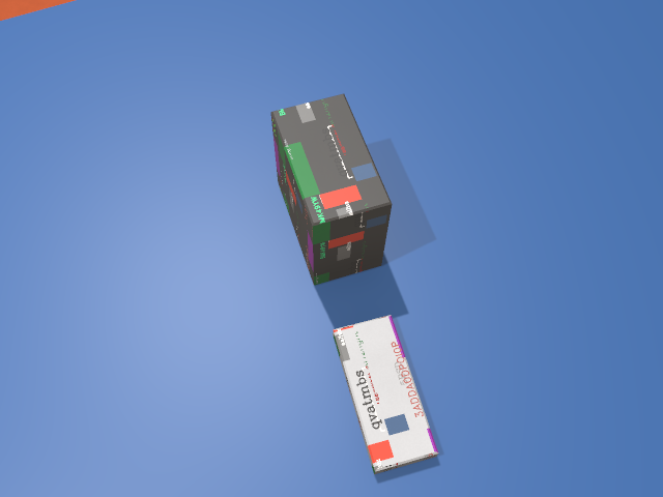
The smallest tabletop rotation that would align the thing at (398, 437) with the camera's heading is 17°.
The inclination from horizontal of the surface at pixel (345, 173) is 0°.
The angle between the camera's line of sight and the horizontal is 62°.
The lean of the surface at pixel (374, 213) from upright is 1°.
